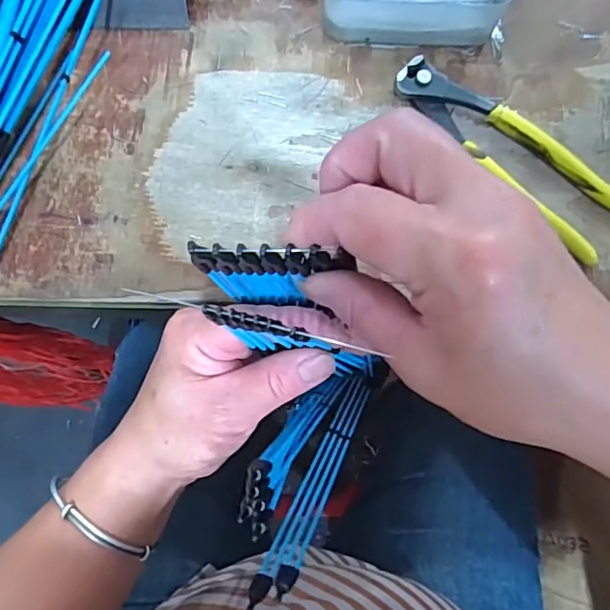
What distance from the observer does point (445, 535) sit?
0.429m

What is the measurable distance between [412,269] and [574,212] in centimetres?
24.2

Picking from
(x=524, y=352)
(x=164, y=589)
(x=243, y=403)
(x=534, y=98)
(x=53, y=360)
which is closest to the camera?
(x=524, y=352)

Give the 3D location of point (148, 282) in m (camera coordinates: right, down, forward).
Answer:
(-0.094, -0.013, 0.316)

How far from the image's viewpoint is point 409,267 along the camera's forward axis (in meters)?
0.149

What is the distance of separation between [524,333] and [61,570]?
229mm

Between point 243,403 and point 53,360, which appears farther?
point 53,360

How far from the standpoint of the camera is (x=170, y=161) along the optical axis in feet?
1.093

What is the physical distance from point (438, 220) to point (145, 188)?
0.763ft

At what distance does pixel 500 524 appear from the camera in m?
0.433

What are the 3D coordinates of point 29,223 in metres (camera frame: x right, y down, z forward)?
(-0.168, -0.050, 0.318)

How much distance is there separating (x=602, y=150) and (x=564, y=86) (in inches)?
1.98

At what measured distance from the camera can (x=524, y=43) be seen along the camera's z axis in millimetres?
368

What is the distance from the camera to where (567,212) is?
1.110 ft

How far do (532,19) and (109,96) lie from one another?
0.295 m

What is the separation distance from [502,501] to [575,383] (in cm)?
33.1

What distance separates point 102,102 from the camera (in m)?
0.340

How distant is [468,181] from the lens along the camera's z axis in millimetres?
154

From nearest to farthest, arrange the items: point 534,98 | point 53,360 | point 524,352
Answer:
1. point 524,352
2. point 534,98
3. point 53,360

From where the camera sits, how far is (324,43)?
358 millimetres

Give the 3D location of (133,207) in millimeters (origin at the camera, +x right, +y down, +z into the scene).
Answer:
(-106, -60, 324)

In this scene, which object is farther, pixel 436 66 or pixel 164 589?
pixel 164 589

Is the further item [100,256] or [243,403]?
[100,256]
